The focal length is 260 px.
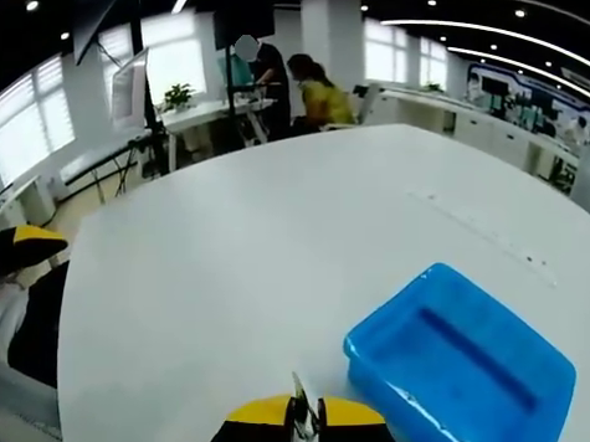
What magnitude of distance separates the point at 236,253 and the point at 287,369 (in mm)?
165

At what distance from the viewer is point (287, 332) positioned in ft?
0.70

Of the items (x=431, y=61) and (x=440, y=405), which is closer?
(x=440, y=405)

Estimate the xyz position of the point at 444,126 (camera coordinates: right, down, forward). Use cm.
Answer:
(214.2, -150.3, 325.9)

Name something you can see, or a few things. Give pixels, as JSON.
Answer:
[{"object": "tweezers", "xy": [298, 389]}]

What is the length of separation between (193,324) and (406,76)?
19.687 feet

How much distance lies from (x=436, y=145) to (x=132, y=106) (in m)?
0.91

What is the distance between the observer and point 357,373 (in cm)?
15.4

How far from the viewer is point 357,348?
0.14 metres

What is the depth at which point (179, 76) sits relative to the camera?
3.47 meters

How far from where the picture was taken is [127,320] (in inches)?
9.00

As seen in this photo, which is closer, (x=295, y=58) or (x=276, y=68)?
(x=295, y=58)

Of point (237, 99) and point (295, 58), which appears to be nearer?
point (295, 58)

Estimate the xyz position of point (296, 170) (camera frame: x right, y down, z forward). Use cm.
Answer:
(0.2, -10.4, 53.4)

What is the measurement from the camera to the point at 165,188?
21.10 inches

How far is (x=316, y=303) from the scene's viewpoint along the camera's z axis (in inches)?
9.44

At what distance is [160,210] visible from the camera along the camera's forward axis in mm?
441

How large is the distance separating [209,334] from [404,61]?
600.3 cm
